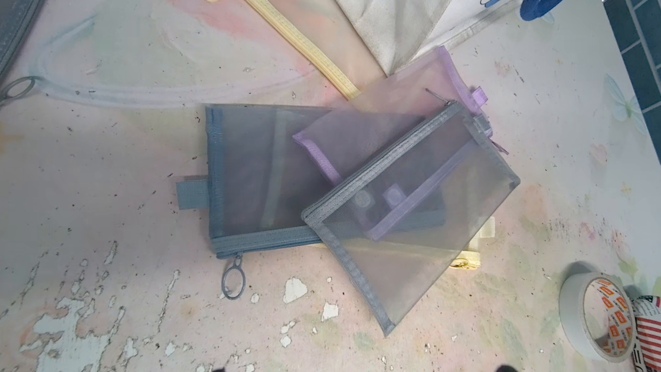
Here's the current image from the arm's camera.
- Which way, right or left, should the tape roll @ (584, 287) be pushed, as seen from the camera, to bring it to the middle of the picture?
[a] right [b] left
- [b]
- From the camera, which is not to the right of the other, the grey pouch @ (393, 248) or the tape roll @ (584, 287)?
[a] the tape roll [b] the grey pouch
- [b]
